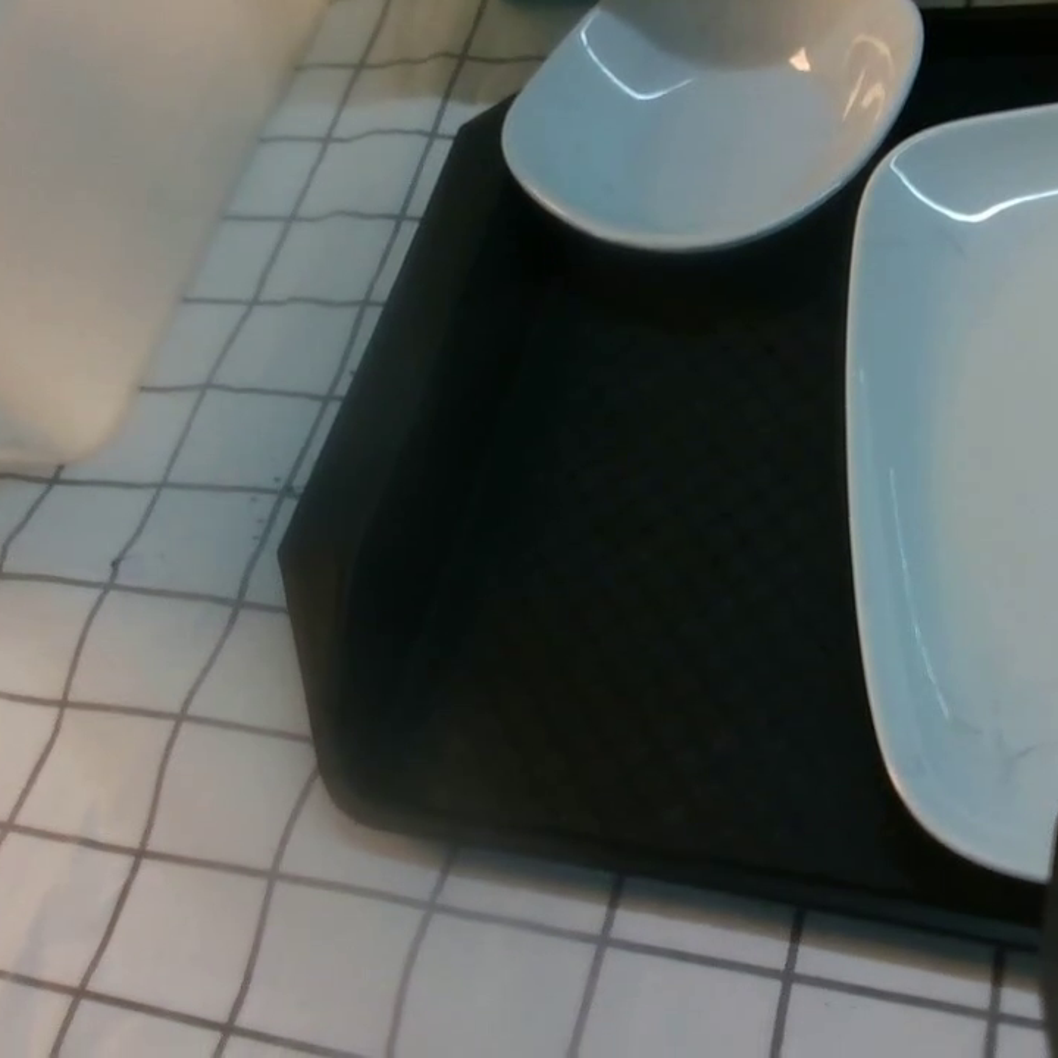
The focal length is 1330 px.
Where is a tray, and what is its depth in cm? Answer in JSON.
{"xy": [626, 588], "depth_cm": 39.2}
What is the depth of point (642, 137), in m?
0.469
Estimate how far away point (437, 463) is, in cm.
41.1
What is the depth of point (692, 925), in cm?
34.0
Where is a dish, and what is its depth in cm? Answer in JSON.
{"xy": [701, 132], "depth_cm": 46.9}
